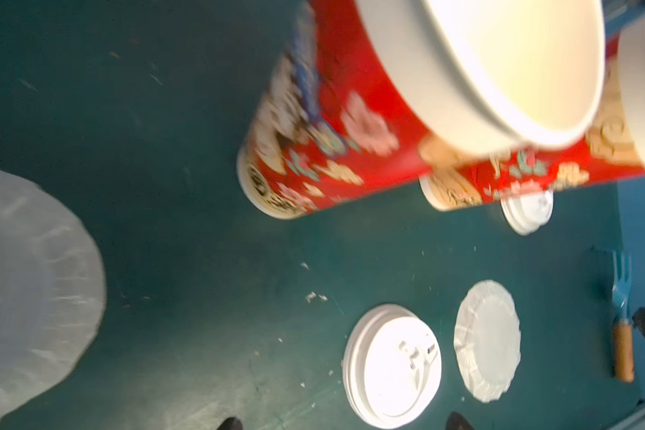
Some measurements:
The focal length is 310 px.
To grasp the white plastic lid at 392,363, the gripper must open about 87 mm.
